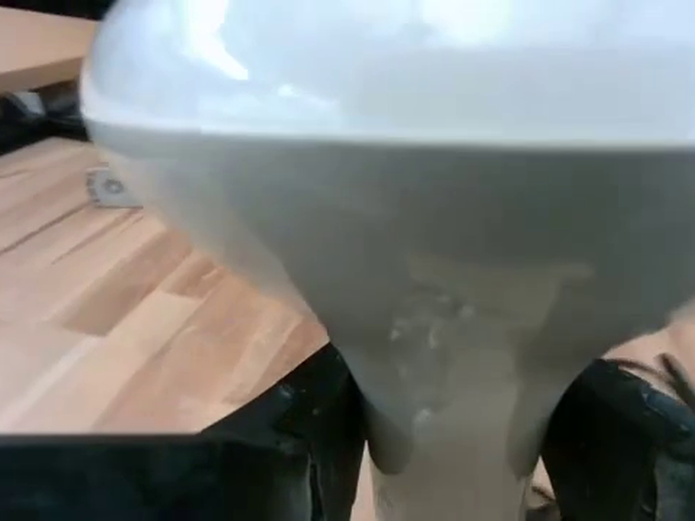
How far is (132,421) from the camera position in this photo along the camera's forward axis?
0.792 ft

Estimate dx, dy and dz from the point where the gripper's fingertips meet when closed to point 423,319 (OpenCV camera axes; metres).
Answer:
(-0.010, -0.012, -0.044)

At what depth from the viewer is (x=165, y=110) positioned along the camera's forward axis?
0.06 m

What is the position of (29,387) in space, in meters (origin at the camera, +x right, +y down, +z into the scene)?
(-0.163, 0.065, 0.255)

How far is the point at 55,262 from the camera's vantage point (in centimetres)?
34.0

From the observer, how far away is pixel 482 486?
0.08 m

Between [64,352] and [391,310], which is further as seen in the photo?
[64,352]

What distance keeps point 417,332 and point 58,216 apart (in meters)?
0.40

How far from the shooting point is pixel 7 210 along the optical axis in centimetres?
39.2

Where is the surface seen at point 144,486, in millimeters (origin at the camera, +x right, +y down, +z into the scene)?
(-16, 18, 38)

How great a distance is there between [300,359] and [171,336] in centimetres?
8.1

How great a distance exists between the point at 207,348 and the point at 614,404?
25.2cm

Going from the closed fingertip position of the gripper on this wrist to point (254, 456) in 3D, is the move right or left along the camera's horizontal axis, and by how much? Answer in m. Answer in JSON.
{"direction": "left", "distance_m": 0.029}

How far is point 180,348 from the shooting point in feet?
0.93

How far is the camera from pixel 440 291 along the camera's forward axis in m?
0.06

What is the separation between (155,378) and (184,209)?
22.6 cm

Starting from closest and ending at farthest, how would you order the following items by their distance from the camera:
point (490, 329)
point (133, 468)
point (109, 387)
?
1. point (133, 468)
2. point (490, 329)
3. point (109, 387)

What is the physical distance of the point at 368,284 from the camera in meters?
0.06

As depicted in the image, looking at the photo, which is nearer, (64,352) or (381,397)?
(381,397)

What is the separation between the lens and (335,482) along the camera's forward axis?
7.3cm

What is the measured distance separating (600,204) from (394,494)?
0.225ft

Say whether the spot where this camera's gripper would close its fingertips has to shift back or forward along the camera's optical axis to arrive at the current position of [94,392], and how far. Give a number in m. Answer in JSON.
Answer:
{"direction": "forward", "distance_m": 0.146}

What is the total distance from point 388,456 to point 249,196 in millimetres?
56

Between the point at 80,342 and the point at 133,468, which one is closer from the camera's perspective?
the point at 133,468

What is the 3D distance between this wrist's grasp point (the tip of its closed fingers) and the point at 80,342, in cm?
24.6

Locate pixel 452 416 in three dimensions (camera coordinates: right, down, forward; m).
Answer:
(0.017, 0.025, 0.075)

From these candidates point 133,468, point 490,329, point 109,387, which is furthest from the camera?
point 109,387
